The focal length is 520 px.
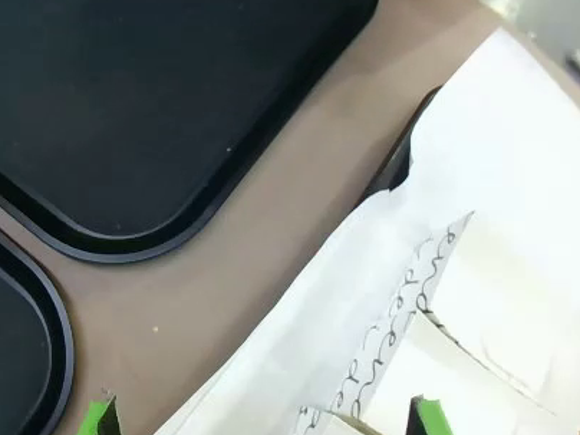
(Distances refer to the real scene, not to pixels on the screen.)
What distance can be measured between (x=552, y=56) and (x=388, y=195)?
163.6 cm

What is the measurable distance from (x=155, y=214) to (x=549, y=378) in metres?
0.206

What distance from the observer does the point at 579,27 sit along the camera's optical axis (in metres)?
1.609

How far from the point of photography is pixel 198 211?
0.256 m

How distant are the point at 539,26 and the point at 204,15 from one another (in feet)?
5.429

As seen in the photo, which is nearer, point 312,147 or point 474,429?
point 474,429

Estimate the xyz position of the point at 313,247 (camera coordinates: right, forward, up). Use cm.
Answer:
(1.2, 26.6, -1.5)

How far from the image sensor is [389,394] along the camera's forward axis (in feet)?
0.652

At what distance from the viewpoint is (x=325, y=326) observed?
8.74 inches

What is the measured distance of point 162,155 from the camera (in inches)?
10.32

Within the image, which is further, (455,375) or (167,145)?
(167,145)

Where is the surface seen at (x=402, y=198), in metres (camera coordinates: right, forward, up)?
(0.055, 0.250, 0.010)

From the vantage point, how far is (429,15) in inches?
12.59

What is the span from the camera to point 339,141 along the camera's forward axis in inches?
11.19

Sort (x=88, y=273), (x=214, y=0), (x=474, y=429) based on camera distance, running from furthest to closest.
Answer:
(x=214, y=0) → (x=88, y=273) → (x=474, y=429)

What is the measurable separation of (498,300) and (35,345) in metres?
0.220

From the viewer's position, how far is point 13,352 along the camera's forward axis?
0.224 m

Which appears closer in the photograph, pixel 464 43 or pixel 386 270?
pixel 386 270

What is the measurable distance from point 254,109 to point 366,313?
0.124 metres

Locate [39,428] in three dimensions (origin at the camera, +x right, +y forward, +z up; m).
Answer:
(-0.119, 0.214, -0.100)

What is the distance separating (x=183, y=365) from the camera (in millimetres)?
239

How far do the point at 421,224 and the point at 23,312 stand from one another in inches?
7.97

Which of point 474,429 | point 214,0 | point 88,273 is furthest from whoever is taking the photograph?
point 214,0
